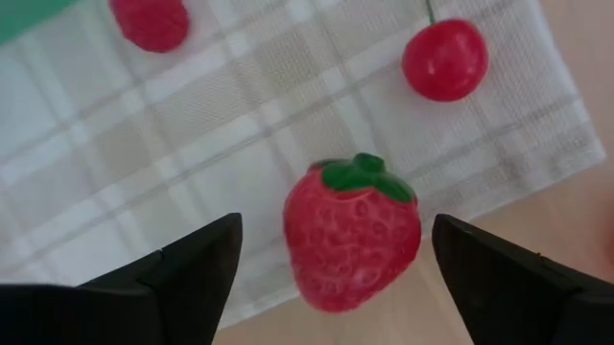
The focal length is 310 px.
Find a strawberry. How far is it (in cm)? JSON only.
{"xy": [353, 235], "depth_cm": 7.8}
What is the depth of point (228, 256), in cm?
9.4
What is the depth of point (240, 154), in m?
0.116
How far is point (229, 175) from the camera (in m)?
0.117
